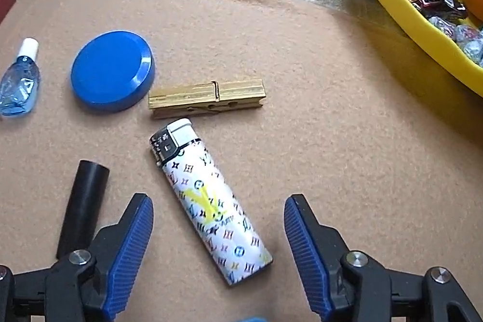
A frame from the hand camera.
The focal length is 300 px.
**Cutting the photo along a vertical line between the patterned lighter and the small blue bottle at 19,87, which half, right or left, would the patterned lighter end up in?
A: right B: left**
A: right

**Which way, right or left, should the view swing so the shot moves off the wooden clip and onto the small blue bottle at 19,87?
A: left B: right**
A: left

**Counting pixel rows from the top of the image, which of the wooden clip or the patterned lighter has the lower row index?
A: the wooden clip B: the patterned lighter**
A: the wooden clip

